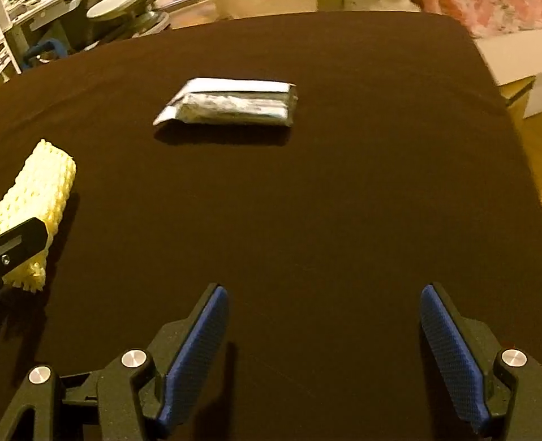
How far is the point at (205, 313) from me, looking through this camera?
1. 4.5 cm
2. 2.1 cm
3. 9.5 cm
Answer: 3. 9.5 cm
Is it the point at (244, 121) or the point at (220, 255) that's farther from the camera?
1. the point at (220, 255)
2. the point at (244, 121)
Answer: 2. the point at (244, 121)
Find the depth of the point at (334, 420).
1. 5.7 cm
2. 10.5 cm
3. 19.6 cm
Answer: 2. 10.5 cm
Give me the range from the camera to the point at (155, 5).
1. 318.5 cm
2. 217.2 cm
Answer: 2. 217.2 cm
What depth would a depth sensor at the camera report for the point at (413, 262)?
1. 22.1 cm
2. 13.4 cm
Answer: 2. 13.4 cm
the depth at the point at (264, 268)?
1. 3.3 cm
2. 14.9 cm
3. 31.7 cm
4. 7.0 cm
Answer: 2. 14.9 cm
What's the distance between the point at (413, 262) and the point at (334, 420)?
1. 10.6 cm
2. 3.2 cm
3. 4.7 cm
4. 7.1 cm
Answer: 4. 7.1 cm
